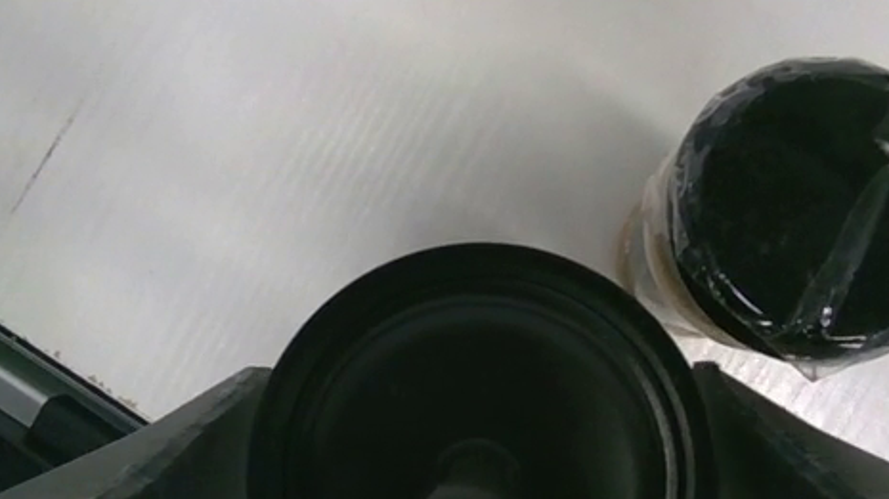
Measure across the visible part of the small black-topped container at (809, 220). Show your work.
Physical size ≈ 4.0 cm
Opposite edges: (763, 353), (862, 61)
Size in pixels = √((862 - 763)² + (353 - 61)²) = 308 px
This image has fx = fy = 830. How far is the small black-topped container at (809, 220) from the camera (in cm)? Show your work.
Distance = focal length · physical size / size in pixels = 830 · 4.0 / 308 = 10.8 cm
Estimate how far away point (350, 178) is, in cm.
21.8
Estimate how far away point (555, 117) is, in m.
0.21
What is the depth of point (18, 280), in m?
0.22
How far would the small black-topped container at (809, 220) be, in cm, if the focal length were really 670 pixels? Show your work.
Distance = focal length · physical size / size in pixels = 670 · 4.0 / 308 = 8.7 cm
